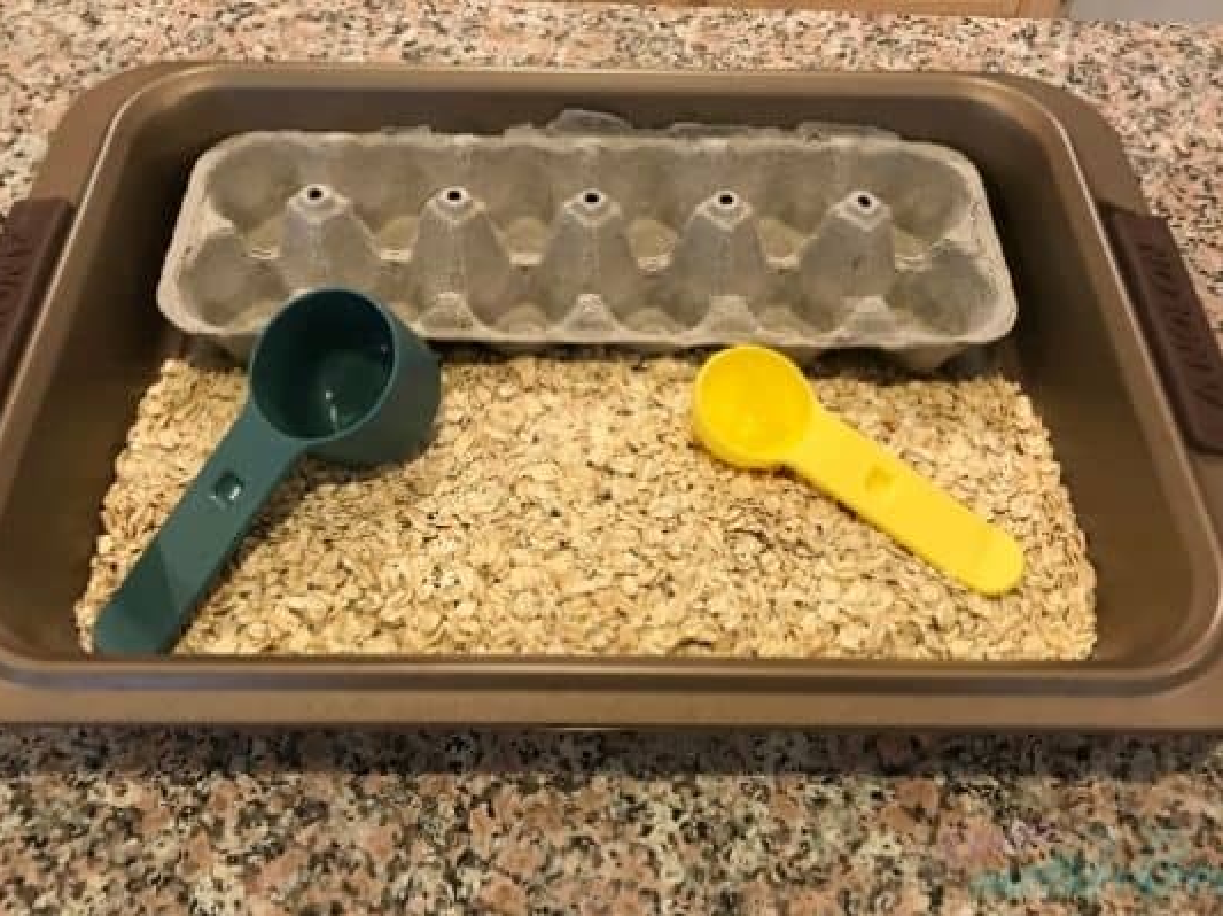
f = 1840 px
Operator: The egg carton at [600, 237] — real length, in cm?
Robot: The longest side of the egg carton at [600, 237] is approximately 28.6 cm.
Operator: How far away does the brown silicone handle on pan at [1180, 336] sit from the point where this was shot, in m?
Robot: The z-distance from the camera to the brown silicone handle on pan at [1180, 336] is 0.584 m.
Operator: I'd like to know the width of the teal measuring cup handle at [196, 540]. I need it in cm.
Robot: The teal measuring cup handle at [196, 540] is roughly 2.1 cm across.
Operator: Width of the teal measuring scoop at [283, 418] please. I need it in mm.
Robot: The teal measuring scoop at [283, 418] is approximately 47 mm in width.
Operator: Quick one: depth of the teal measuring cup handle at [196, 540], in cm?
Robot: The teal measuring cup handle at [196, 540] is at a depth of 56.6 cm.
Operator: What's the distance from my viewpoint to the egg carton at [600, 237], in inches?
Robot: The egg carton at [600, 237] appears at a camera distance of 24.6 in.
